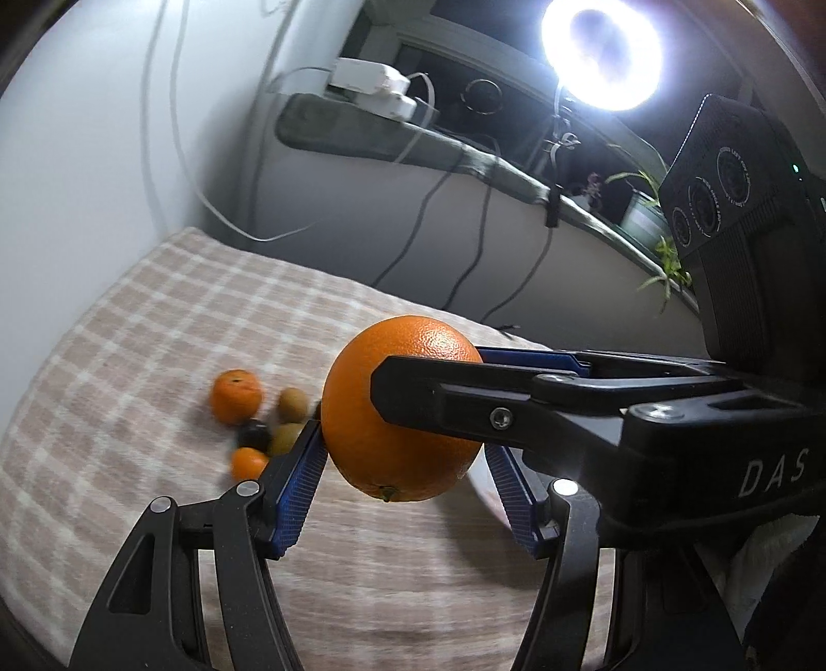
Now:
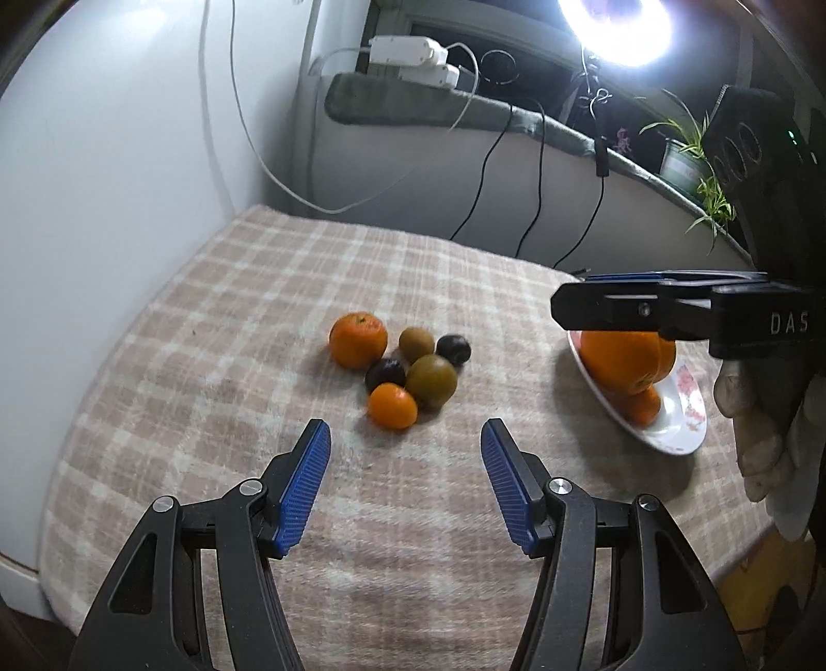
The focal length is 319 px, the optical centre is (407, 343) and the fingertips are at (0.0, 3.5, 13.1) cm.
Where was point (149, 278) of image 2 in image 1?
[77, 299]
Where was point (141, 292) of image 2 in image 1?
[67, 312]
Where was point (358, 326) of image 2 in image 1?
[231, 387]
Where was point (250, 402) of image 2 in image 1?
[137, 444]
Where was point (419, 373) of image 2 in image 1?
[279, 441]
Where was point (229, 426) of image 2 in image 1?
[119, 462]
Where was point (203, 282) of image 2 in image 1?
[122, 310]
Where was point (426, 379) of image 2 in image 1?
[282, 449]
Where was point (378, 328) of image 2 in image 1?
[252, 389]
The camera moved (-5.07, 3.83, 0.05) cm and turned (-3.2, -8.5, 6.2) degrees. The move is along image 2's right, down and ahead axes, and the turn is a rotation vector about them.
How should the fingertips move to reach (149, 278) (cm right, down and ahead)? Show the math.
In image 1: (77, 299)
Lens distortion: too large to triangulate
Depth ~ 20.6 cm
Right of the camera ~ -22.5 cm
Down from the camera ~ -5.7 cm
From the fingertips = (right, down, depth) - fingertips = (-22.5, -5.7, 20.6) - (0.0, 3.5, 13.1) = (-22.5, -9.2, 7.5) cm
Is that point where the fingertips would close? no
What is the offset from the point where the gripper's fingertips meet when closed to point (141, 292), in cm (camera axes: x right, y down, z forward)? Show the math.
In image 1: (67, 312)
Lens distortion: too large to triangulate
Depth ~ 19.7 cm
Right of the camera ~ -22.6 cm
Down from the camera ~ -4.3 cm
From the fingertips = (right, down, depth) - fingertips = (-22.6, -4.3, 19.7) - (0.0, 3.5, 13.1) = (-22.6, -7.8, 6.6) cm
Is that point where the fingertips would close? no
